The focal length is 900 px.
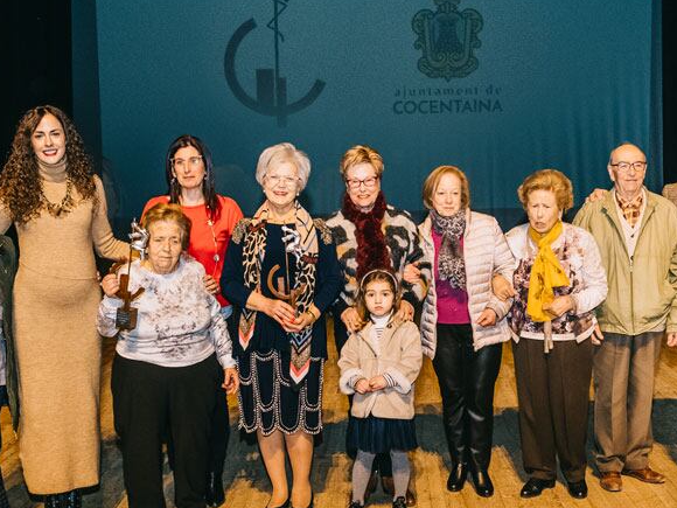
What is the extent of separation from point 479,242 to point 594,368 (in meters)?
0.78

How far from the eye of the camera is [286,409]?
3351 millimetres

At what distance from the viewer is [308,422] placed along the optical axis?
338cm

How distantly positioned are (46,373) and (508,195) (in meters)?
5.12

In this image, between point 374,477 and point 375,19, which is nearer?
point 374,477

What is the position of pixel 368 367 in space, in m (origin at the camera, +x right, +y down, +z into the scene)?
(0.12, 0.43, 3.38)

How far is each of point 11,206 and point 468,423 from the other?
6.28 ft

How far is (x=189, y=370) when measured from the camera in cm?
325

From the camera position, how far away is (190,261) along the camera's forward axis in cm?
329

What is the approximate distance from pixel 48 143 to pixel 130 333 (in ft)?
2.32

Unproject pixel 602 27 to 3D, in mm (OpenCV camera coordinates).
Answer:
(2224, -1908, 7370)

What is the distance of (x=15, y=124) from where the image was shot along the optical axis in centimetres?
792

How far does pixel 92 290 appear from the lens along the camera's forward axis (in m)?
3.34

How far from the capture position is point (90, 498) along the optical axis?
12.7ft

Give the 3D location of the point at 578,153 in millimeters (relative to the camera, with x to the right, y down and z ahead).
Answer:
(2065, -866, 7562)

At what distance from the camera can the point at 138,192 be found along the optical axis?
25.4 ft

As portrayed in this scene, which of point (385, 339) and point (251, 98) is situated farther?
point (251, 98)

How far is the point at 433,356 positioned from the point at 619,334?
75 cm

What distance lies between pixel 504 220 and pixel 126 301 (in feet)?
16.7

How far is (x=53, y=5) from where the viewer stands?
25.9 ft
